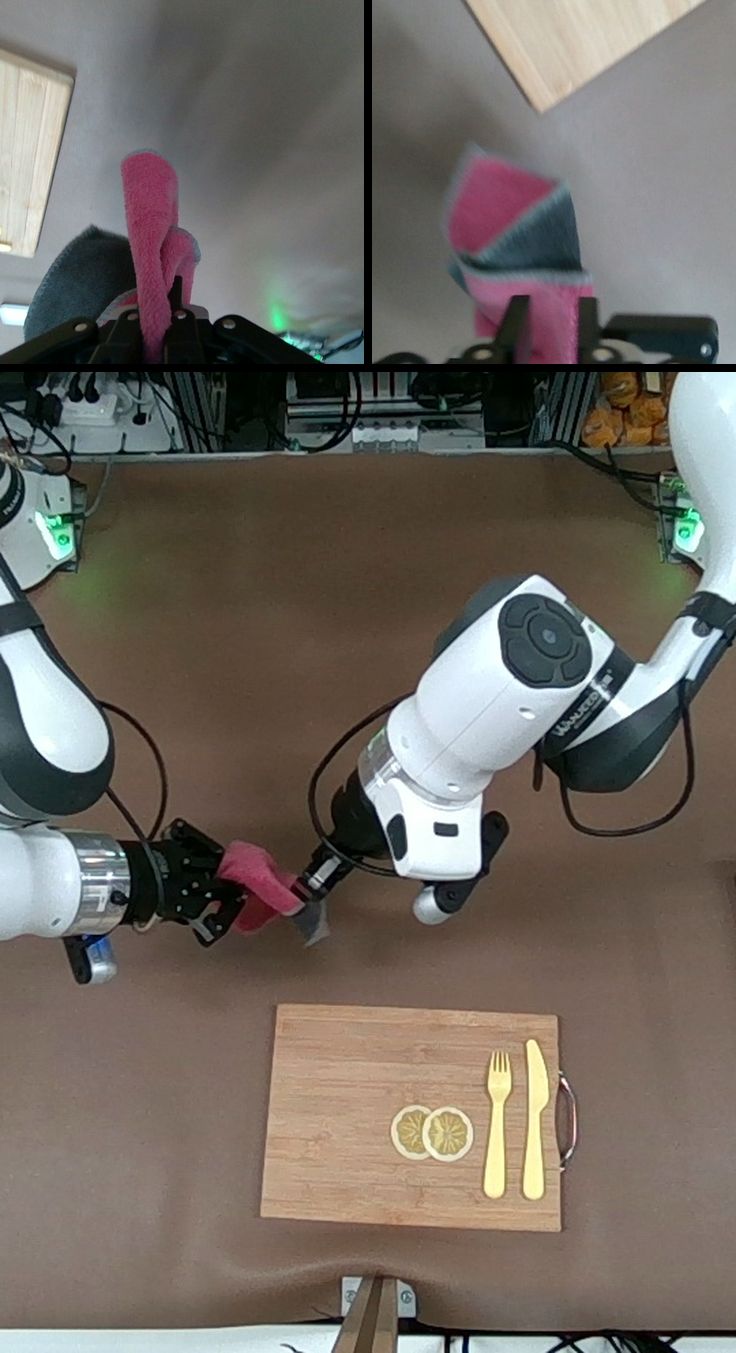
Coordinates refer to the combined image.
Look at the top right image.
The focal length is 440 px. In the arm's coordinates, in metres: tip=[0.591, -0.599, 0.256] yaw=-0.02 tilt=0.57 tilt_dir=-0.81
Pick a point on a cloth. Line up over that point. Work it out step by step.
Cloth: pixel (516, 224)
Spot straight below the gripper: (554, 339)
Offset right in the picture ≈ -0.004 m
Offset up in the picture ≈ 0.039 m
Picture right, in the arm's axes = (cos(yaw), sin(yaw)) = (cos(-0.02), sin(-0.02)) = (1.000, -0.020)
Picture up, in the arm's axes = (-sin(yaw), cos(yaw)) = (0.020, 1.000)
Move = offset right · picture right + offset up · picture up = -0.004 · (1.000, -0.020) + 0.039 · (0.020, 1.000) = (-0.003, 0.039) m
Target = tip + move = (0.591, -0.599) + (-0.003, 0.039) = (0.588, -0.560) m
Distance to move = √((-0.003)² + 0.039²) = 0.039 m
Lined up already (within 0.02 m)? 0.039 ≥ 0.02, so no
